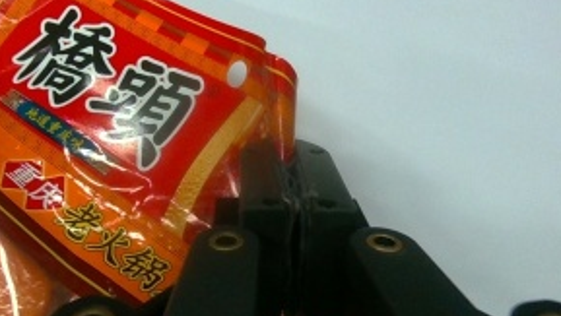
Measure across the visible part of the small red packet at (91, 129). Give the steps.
Actual span ~ 8.1 cm
Edge pixels: (8, 229), (190, 12)
Span in pixels = sqrt((190 - 8)**2 + (229 - 12)**2) = 283 px
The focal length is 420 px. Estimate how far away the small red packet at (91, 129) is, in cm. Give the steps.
Distance from the camera = focal length * actual span / span in pixels = 420 * 8.1 / 283 = 12.0 cm
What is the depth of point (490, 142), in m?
0.175
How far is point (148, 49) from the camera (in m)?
0.126
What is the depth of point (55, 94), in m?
0.120
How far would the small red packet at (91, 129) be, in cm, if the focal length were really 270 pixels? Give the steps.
Distance from the camera = focal length * actual span / span in pixels = 270 * 8.1 / 283 = 7.7 cm
